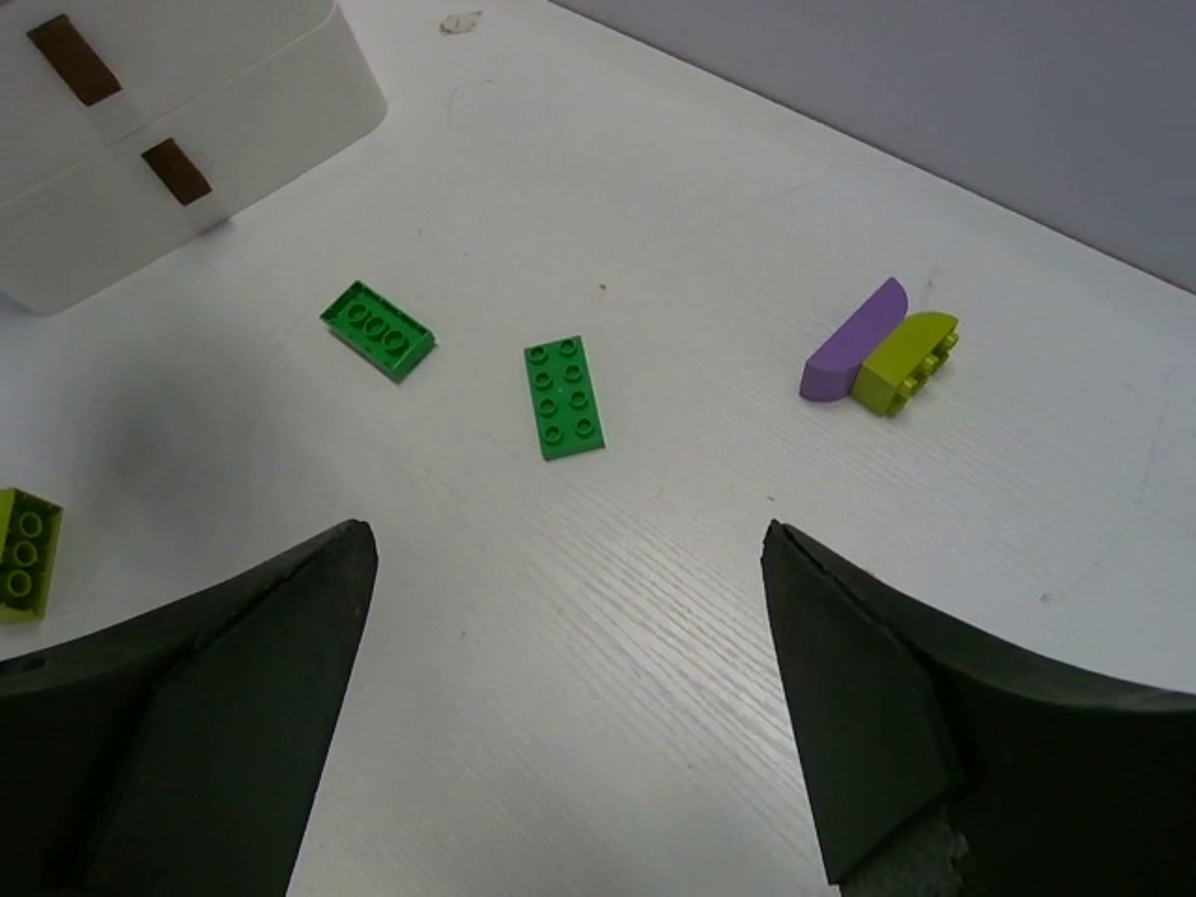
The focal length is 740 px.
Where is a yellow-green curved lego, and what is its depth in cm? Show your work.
Pixel: (916, 350)
Endpoints: (864, 405), (948, 314)
Apparent size = sqrt((948 - 864)**2 + (405 - 314)**2) = 124 px
Real size ~ 5.5 cm
Depth = focal length * real size / apparent size = 740 * 5.5 / 124 = 32.8 cm
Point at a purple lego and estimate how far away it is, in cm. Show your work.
Pixel: (832, 369)
Endpoints: (806, 398), (907, 298)
Apparent size = sqrt((907 - 806)**2 + (398 - 298)**2) = 142 px
Real size ~ 6.5 cm
Depth = focal length * real size / apparent size = 740 * 6.5 / 142 = 33.9 cm
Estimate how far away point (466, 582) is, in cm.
35.3
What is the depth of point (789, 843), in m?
0.289
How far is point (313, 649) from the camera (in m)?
0.119
